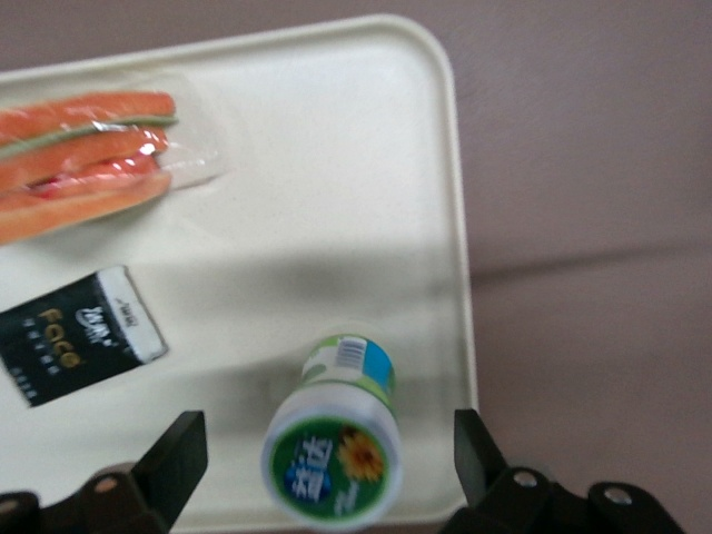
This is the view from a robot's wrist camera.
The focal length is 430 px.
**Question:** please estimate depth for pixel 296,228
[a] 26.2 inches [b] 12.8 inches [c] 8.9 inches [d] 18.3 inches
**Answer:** [c] 8.9 inches

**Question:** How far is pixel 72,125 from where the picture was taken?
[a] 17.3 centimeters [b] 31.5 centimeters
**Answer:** [a] 17.3 centimeters

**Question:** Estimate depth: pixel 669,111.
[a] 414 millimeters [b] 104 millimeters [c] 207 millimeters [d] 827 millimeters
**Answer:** [c] 207 millimeters

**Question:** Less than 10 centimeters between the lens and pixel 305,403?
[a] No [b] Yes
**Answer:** [a] No

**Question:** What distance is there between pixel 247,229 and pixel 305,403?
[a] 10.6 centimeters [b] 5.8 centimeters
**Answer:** [a] 10.6 centimeters

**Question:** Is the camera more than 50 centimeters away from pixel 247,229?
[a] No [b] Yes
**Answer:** [a] No

